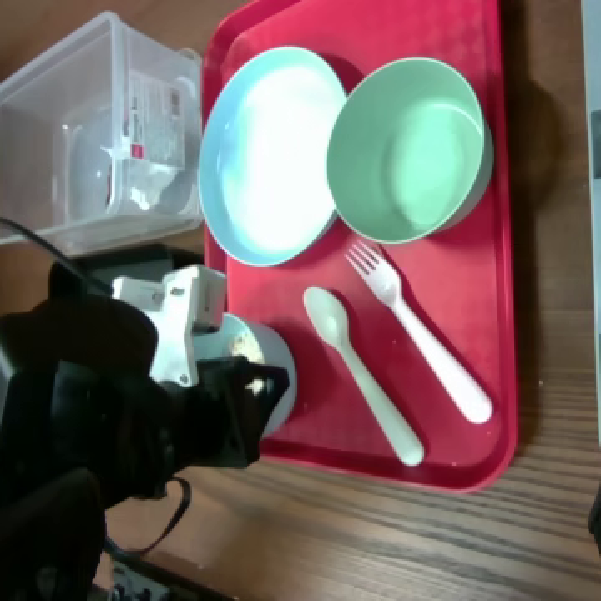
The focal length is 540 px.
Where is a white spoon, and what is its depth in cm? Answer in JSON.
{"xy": [326, 309], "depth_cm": 43.1}
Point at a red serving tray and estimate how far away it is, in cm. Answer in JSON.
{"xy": [363, 32], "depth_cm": 42.5}
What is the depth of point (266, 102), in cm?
48.7
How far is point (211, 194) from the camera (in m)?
0.516
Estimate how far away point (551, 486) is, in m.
0.335
